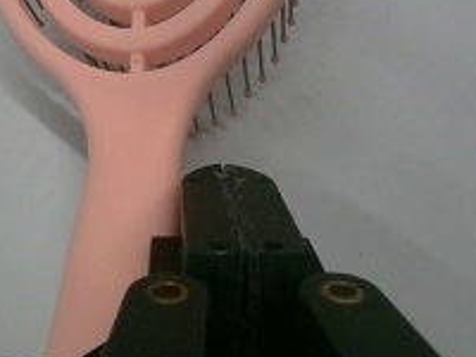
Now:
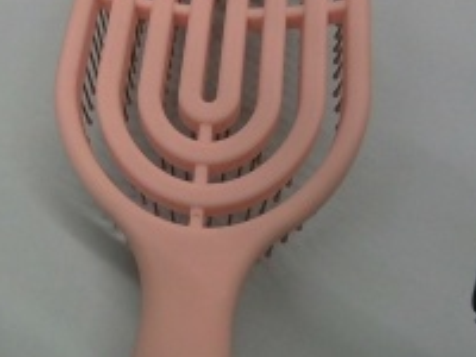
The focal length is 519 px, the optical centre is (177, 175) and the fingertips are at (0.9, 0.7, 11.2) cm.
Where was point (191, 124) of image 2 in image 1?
out of view
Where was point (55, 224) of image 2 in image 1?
[12, 100]
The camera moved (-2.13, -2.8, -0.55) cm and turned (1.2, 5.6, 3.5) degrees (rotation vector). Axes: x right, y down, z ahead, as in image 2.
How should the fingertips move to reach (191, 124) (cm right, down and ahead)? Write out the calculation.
Same point in image 1: out of view, so can't triangulate
Depth ≈ 10.1 cm
Right of the camera = (x − centre x) × depth / focal length = (191 − 177) × 10.1 / 519 = 0.3 cm
Down from the camera = (y − centre y) × depth / focal length = (124 − 175) × 10.1 / 519 = -1.0 cm
Offset = (right, down, depth) − fingertips = (0.3, -1.0, 10.1) − (0.9, 0.7, 11.2) = (-0.6, -1.7, -1.1) cm
Between the fingers? no
